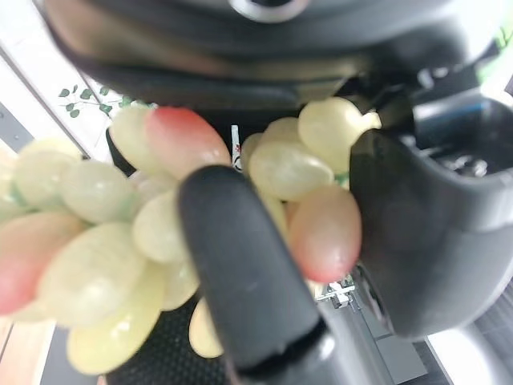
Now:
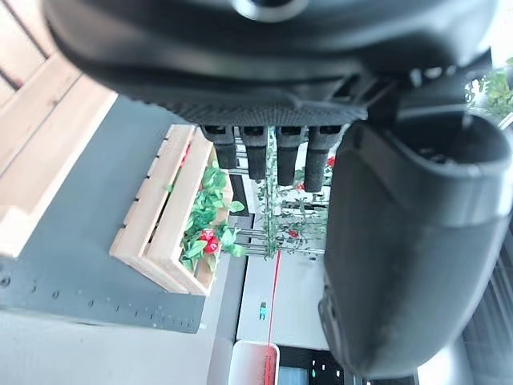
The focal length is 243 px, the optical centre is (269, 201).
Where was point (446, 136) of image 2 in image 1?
on the gripper
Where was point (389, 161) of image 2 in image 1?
on the gripper
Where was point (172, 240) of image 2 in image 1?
out of view
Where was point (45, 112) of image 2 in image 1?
out of view
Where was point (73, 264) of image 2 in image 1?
out of view
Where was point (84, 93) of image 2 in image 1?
[7, 334]
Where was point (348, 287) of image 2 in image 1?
on the gripper
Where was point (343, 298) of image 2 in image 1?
on the gripper
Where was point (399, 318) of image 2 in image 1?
on the gripper
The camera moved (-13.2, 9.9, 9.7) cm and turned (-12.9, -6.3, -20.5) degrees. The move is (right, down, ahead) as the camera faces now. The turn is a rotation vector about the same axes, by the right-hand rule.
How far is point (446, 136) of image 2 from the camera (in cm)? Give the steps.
Same point in image 1: it moves with the camera, so can't triangulate
Estimated depth ~ 5.5 cm
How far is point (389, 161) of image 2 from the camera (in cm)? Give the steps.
Same point in image 1: it moves with the camera, so can't triangulate
Estimated depth ~ 5.4 cm
